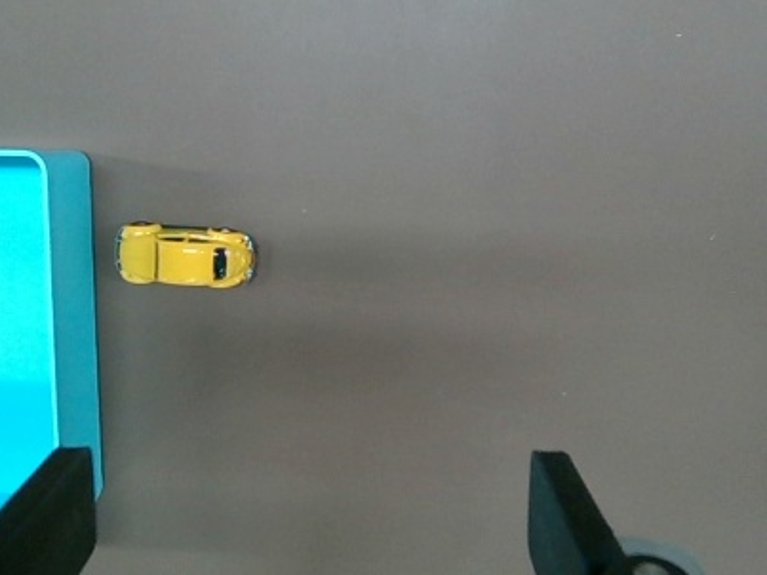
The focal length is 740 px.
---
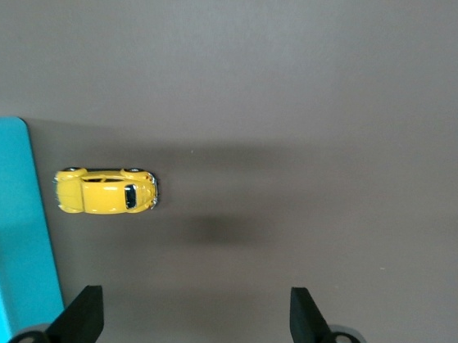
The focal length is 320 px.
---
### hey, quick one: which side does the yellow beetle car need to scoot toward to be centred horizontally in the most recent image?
right

